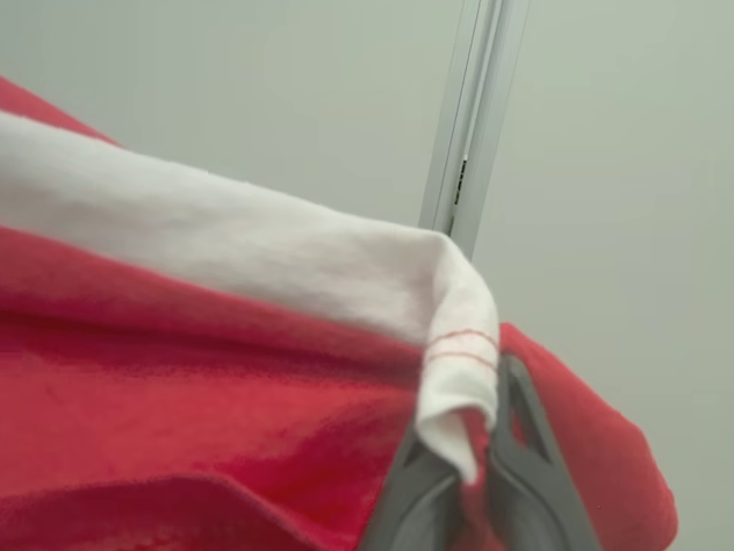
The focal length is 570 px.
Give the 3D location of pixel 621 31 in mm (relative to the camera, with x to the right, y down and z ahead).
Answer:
(285, -276, 625)

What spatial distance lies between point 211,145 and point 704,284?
627mm

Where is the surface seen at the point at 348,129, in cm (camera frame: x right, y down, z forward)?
(-2.0, -17.8, 73.3)

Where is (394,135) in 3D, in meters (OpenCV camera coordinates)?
(0.035, -0.170, 0.717)

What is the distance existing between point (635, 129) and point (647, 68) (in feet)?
0.224

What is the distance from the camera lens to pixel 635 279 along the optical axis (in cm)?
62.2

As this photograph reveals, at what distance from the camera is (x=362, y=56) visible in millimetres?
727

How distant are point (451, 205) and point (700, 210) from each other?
0.289 meters

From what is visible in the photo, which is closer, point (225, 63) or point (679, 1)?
point (679, 1)

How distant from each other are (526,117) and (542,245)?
0.492 ft

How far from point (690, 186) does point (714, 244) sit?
2.80 inches

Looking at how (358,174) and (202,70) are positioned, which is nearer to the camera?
(358,174)

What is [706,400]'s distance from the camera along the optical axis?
23.40 inches

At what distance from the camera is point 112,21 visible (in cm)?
83.1

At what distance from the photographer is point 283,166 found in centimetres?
75.9

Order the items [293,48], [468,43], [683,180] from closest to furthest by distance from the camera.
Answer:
[683,180] < [468,43] < [293,48]

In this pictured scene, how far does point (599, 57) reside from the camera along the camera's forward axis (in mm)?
634

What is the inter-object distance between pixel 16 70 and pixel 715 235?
92.0 centimetres

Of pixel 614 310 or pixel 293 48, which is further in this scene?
pixel 293 48

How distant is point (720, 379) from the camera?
59.0cm

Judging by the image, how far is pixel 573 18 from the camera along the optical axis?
64.4 centimetres

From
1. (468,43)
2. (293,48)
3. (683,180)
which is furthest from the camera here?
(293,48)

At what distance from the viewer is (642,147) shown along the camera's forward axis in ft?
2.029
